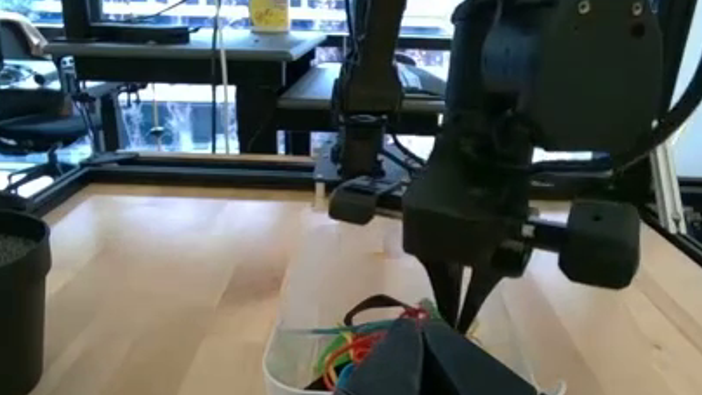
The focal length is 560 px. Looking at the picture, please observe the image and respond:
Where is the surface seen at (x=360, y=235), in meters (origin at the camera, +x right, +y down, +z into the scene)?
(0.010, 0.043, 0.617)

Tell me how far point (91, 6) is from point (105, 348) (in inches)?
37.39

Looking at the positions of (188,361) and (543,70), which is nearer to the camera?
(543,70)

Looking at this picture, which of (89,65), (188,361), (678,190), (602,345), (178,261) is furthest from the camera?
(89,65)

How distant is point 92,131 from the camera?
7.140 feet

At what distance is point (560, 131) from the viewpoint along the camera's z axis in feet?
0.784

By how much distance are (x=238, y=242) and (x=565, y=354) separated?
337 millimetres

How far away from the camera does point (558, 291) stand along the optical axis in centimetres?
50.3

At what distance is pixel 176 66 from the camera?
110.4cm

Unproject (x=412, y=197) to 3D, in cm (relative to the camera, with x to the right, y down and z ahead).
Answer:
(3.2, 0.1, 29.1)

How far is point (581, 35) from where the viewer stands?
0.765 ft

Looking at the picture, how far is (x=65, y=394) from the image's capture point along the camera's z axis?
13.62 inches

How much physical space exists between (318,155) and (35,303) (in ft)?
1.696

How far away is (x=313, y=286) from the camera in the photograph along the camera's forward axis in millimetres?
498

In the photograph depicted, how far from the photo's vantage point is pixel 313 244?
1.933 ft

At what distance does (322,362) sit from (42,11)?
3.026m

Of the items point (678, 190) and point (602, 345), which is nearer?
point (602, 345)

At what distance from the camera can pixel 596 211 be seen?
0.329 metres

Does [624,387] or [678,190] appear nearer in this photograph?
[624,387]

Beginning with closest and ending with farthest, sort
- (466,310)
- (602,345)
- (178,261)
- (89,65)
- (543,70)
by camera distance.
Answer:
(543,70)
(466,310)
(602,345)
(178,261)
(89,65)

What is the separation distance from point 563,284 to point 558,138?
12.59 inches

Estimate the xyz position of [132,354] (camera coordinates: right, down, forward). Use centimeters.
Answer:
(-15.5, 11.1, 39.0)

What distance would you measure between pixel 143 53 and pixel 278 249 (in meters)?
0.687
